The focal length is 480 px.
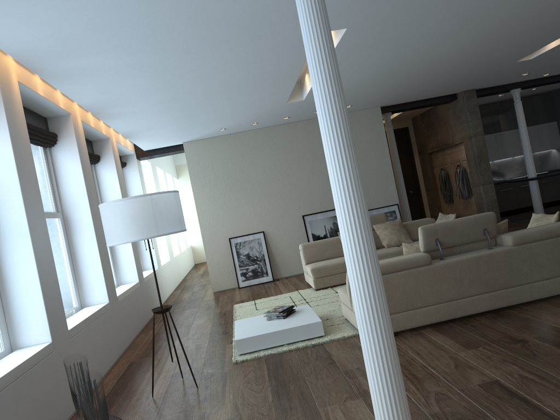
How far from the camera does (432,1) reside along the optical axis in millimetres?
4496

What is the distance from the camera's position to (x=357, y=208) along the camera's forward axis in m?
2.54

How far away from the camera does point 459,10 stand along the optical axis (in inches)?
193

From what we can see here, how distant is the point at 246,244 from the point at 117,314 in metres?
3.72

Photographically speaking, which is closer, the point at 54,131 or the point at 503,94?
the point at 54,131

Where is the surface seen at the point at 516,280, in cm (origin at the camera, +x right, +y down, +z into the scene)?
(226, 67, 463)

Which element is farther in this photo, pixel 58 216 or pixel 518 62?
pixel 518 62

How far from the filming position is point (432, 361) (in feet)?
12.3

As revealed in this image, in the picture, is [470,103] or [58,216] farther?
[470,103]

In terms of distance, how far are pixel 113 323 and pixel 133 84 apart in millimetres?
2835

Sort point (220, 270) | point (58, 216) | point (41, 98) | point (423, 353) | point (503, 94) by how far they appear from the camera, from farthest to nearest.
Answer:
point (503, 94), point (220, 270), point (58, 216), point (41, 98), point (423, 353)

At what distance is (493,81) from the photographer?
9.61 m

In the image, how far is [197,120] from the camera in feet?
25.1

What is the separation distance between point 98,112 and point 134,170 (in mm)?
3668

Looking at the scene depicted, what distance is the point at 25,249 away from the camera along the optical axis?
4031 millimetres

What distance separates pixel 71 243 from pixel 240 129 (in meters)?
4.31

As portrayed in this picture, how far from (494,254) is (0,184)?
444cm

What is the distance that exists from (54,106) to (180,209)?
2.32m

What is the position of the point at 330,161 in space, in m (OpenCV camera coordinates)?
(0.27, -0.26, 2.57)

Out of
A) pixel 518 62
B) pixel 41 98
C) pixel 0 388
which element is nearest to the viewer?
pixel 0 388

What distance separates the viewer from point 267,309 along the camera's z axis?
22.4 feet

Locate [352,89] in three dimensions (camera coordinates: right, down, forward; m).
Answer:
(1.15, -1.91, 7.72)

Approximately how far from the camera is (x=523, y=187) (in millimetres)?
12477
